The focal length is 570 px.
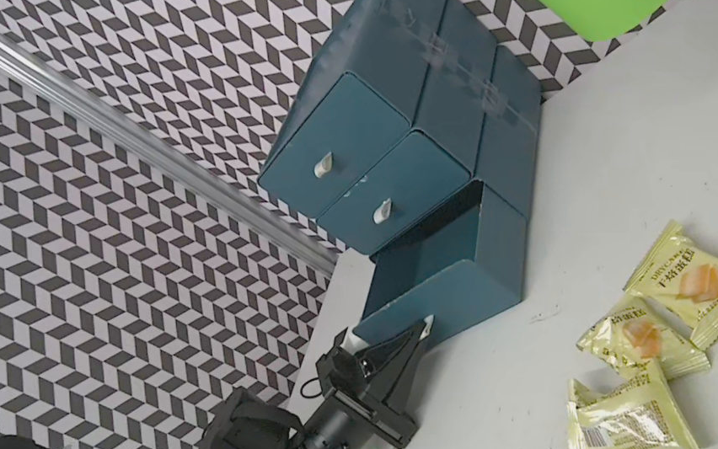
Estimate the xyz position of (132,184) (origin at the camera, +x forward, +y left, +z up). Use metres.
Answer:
(0.936, 0.370, 0.056)

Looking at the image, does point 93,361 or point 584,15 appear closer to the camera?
point 584,15

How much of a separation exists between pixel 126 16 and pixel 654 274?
0.699m

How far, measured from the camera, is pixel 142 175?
3.125ft

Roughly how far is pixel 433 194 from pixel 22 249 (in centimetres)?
61.2

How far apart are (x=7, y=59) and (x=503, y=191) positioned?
761 mm

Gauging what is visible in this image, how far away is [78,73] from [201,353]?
0.443 meters

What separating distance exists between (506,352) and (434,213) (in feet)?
0.571

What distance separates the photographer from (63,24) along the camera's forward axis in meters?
0.809

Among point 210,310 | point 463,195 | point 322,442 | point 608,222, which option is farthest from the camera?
point 210,310

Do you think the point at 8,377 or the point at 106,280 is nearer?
the point at 8,377

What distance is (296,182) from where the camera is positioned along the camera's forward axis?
0.596 metres

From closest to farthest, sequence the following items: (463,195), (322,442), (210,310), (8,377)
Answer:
1. (322,442)
2. (463,195)
3. (8,377)
4. (210,310)

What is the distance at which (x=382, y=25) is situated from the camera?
532mm

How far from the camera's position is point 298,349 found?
1.012 m

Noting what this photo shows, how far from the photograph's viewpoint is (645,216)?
1.383 ft

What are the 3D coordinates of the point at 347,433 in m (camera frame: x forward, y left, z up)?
(0.509, 0.009, -0.182)

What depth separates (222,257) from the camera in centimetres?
98.7

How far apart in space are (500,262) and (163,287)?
0.608 meters

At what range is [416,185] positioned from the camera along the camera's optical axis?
1.832 ft

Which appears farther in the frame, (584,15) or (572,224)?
(572,224)

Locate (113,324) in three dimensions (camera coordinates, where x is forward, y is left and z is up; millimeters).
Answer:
(843, 369, -145)

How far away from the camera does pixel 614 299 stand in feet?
1.315
